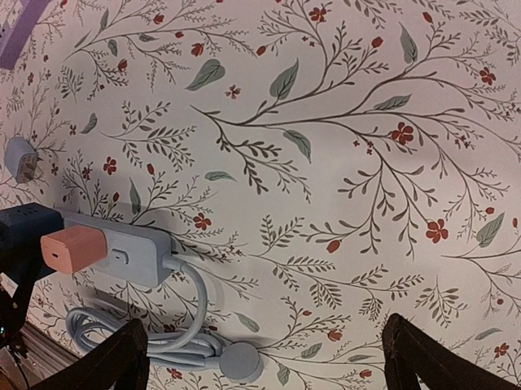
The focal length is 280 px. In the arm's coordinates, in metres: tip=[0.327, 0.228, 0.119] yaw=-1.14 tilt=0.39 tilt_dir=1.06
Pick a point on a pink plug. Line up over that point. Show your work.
Pink plug: pixel (73, 248)
Going straight down, the gripper lands at: (299, 246)
Gap right in the image ≈ -0.156 m
Gap up in the image ≈ 0.006 m
Image right, in the arm's axes = (cos(yaw), sin(yaw)) = (cos(-1.14), sin(-1.14)) = (0.418, -0.909)
Image up, in the arm's axes = (-sin(yaw), cos(yaw)) = (0.909, 0.418)
Move = gap right × image right + gap up × image up = -0.156 × (0.418, -0.909) + 0.006 × (0.909, 0.418) = (-0.060, 0.144) m
New position = tip + move = (0.327, 0.228) + (-0.060, 0.144) = (0.267, 0.372) m
Length of the move = √((-0.060)² + 0.144²) = 0.156 m
Already lined up (within 0.02 m)? 0.156 ≥ 0.02, so no
